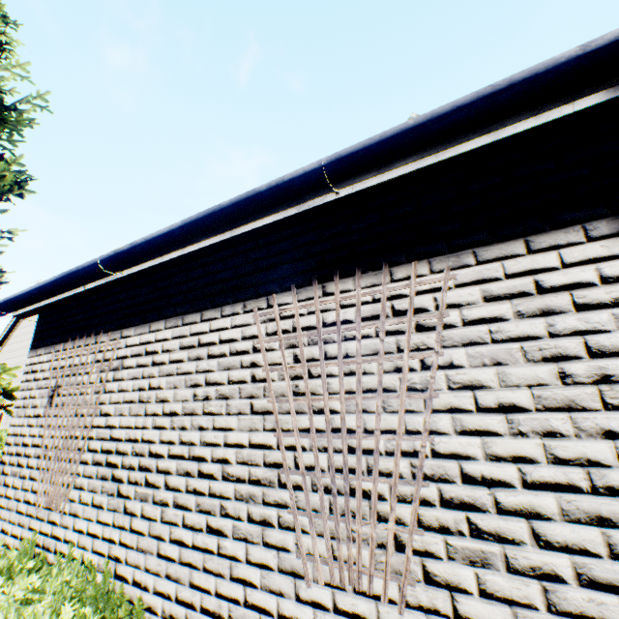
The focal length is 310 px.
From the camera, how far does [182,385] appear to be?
2.79 m

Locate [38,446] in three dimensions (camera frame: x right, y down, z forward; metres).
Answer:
(-3.29, 1.66, 3.75)

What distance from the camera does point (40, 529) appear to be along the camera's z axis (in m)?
3.29

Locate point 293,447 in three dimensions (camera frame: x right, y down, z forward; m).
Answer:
(-0.11, 0.94, 2.10)

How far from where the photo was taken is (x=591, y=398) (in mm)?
1432

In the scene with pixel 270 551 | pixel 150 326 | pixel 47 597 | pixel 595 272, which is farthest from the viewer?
pixel 150 326

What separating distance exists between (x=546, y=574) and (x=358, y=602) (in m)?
0.94

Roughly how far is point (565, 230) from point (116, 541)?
403 cm

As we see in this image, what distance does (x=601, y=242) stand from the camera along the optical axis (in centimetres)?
157

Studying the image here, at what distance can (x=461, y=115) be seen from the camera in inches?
66.0

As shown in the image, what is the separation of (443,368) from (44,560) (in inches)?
169

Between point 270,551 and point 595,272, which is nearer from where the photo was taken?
point 595,272

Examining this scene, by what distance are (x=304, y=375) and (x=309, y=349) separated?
190 millimetres

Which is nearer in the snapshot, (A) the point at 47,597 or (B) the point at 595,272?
(B) the point at 595,272

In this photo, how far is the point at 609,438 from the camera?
1369mm

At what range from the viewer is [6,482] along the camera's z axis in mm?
3908

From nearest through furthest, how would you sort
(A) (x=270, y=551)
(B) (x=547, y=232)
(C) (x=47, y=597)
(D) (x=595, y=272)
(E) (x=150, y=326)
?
(D) (x=595, y=272) < (B) (x=547, y=232) < (A) (x=270, y=551) < (C) (x=47, y=597) < (E) (x=150, y=326)

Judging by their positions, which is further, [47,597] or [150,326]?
[150,326]

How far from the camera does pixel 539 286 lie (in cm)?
165

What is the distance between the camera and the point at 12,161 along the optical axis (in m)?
7.93

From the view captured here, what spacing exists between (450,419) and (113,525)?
3.04 m

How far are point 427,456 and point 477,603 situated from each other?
2.07 feet

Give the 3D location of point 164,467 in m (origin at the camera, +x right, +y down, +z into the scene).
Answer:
(-1.23, 1.35, 2.64)
